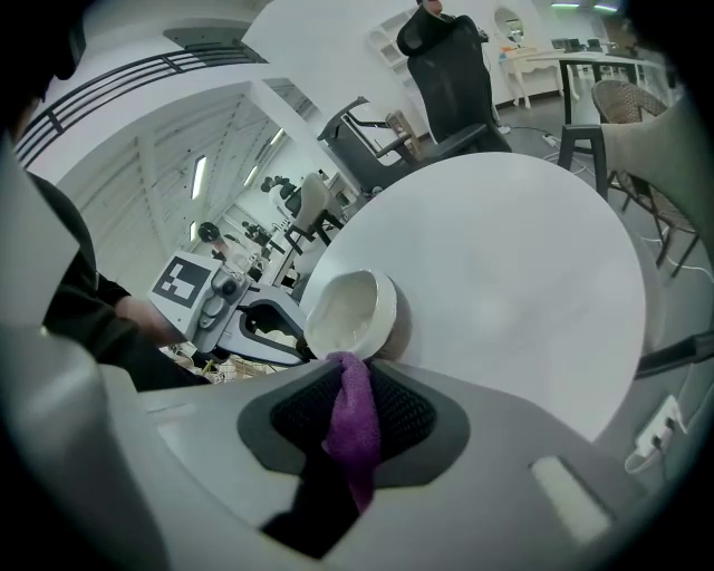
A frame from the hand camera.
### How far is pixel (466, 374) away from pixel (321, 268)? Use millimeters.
343 millimeters

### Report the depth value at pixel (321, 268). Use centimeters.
39.2 centimeters

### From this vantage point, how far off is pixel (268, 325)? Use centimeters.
22.6 centimeters

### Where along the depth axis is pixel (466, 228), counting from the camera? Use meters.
0.191 meters

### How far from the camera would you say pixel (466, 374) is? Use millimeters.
116 millimeters

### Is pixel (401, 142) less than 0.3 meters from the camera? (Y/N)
N

